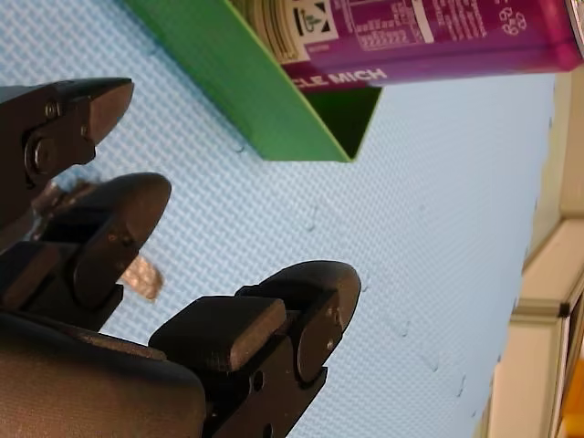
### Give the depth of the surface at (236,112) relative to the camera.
Around 0.243 meters.

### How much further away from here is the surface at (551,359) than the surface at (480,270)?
Around 0.584 meters.

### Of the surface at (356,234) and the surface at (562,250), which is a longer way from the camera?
The surface at (562,250).

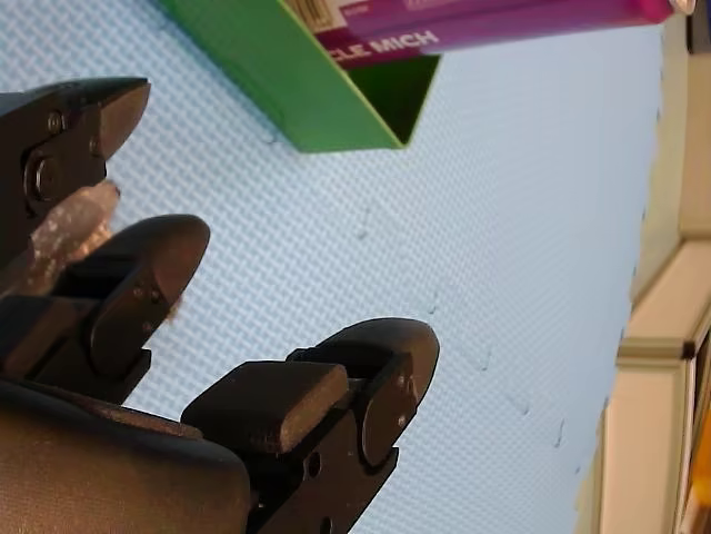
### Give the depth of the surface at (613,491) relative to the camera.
Around 1.087 meters.

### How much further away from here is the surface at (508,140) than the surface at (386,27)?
Around 0.155 meters.

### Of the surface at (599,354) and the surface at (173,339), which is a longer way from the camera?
The surface at (599,354).

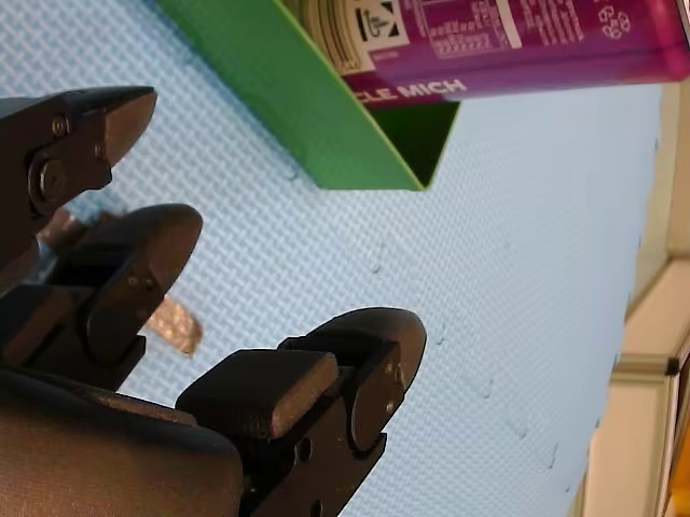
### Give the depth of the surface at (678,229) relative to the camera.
Around 1.286 meters.

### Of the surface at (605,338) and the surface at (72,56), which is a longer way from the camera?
The surface at (605,338).

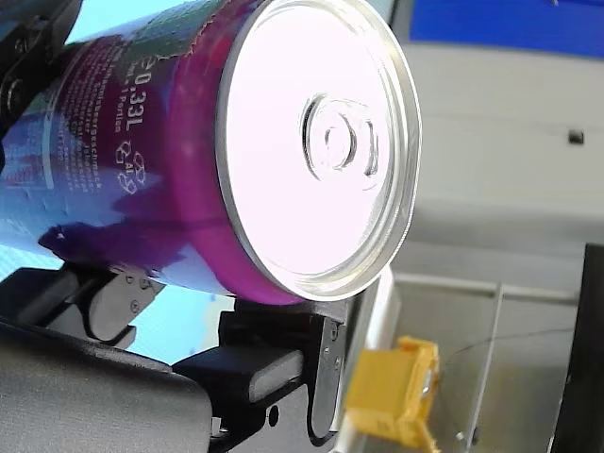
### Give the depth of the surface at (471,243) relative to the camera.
Around 1.468 meters.

